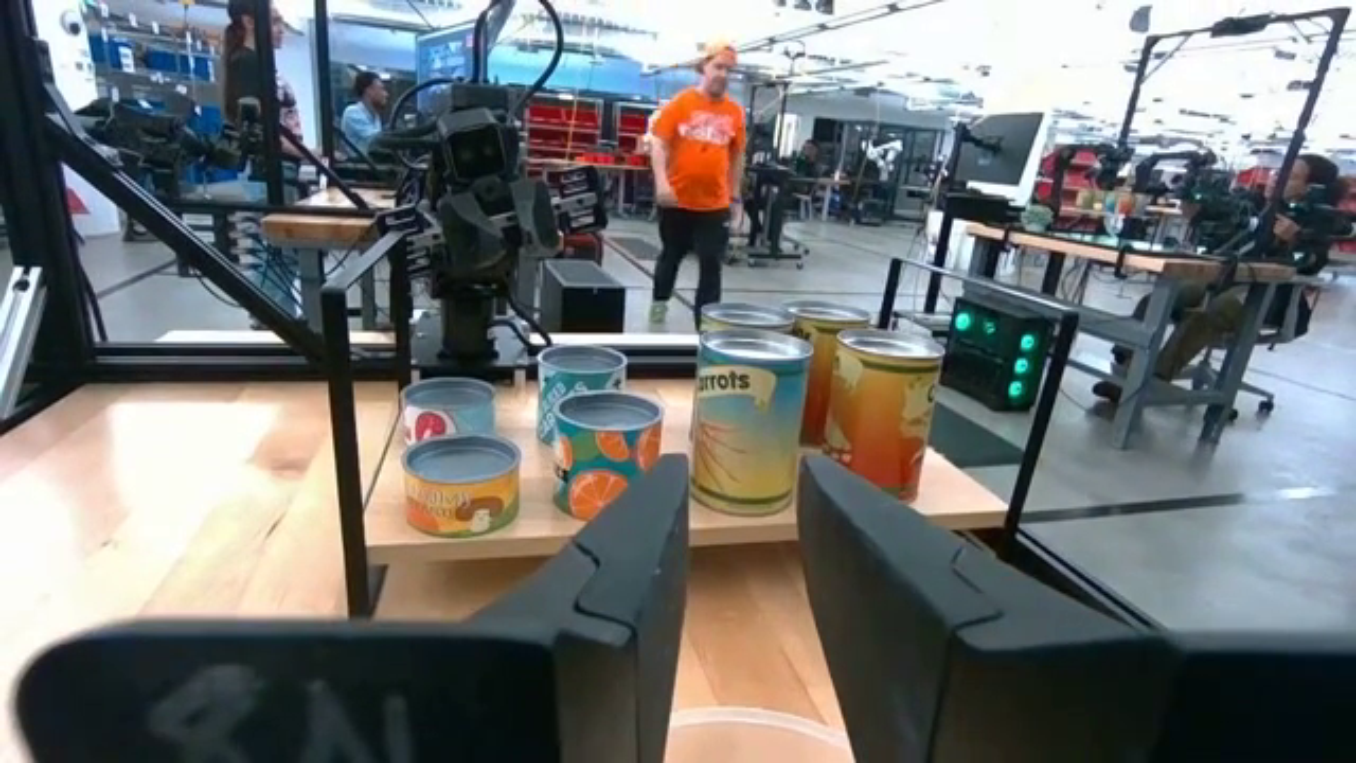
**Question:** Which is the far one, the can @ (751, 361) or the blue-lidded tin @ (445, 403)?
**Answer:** the blue-lidded tin

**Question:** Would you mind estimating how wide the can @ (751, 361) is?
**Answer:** 6.4 cm

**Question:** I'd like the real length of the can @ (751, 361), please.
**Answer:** 11.1 cm

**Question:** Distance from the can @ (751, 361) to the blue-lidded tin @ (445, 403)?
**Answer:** 22.4 cm

